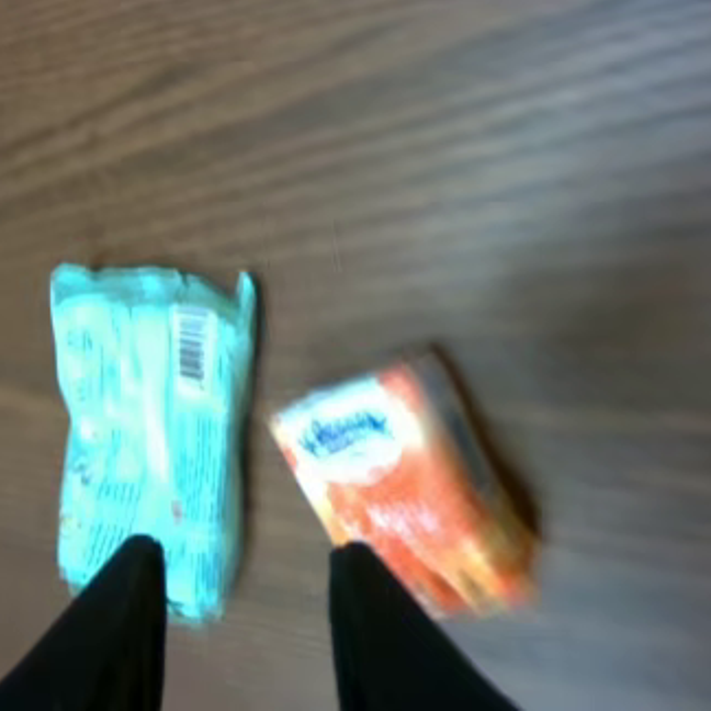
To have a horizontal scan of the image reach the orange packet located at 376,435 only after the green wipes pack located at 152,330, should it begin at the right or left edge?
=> left
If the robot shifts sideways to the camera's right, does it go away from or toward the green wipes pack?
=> away from
